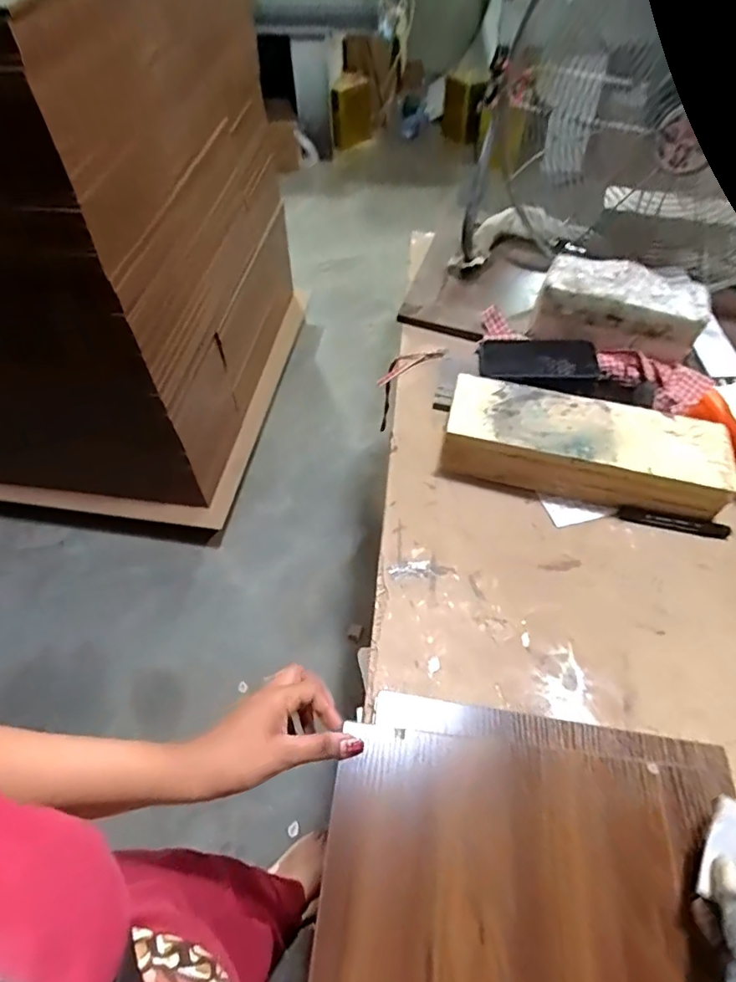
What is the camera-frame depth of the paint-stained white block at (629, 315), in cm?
79.2
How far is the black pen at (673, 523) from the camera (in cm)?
65.1
